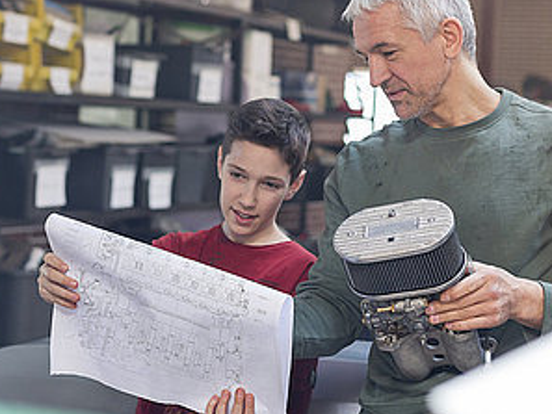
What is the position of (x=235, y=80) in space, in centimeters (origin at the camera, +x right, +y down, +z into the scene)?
(-22, -69, 620)

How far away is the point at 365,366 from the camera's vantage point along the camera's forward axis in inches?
106

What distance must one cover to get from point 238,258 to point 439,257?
939 millimetres

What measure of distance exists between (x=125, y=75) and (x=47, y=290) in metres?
3.27

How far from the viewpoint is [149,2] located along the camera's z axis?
5.59 meters

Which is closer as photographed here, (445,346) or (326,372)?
(445,346)

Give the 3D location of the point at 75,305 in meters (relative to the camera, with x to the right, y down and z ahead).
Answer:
(-0.39, 0.19, 2.20)

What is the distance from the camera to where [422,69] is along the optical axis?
2158 millimetres

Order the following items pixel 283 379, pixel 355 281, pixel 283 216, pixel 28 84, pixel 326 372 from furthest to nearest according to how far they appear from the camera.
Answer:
pixel 283 216, pixel 28 84, pixel 326 372, pixel 283 379, pixel 355 281

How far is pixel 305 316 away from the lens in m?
2.17

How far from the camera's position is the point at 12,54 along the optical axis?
183 inches

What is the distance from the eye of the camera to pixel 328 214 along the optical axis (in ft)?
7.73

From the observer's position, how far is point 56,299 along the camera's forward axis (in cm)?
220

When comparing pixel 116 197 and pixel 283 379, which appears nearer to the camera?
pixel 283 379

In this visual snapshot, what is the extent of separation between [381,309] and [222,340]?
37cm

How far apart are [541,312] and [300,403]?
0.69 metres

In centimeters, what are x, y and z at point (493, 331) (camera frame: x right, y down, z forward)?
(39, 23, 211)

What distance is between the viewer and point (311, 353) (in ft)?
7.17

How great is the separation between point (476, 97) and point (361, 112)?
544cm

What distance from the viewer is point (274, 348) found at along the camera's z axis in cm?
202

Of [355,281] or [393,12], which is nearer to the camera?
[355,281]

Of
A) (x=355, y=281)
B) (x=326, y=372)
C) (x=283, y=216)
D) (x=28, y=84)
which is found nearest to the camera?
(x=355, y=281)

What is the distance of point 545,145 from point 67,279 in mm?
932
